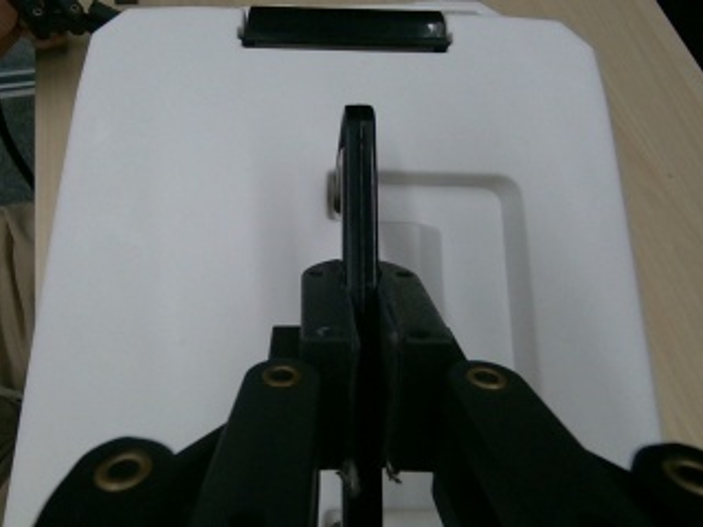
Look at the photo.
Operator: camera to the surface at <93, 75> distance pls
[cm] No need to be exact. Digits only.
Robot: 17
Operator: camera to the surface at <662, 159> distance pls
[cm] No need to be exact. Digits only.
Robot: 42
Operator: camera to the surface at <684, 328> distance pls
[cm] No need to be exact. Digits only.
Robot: 37
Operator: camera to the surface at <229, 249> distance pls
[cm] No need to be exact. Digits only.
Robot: 16
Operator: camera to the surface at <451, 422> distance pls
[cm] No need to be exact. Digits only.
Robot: 7
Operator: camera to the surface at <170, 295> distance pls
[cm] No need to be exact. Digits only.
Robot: 15
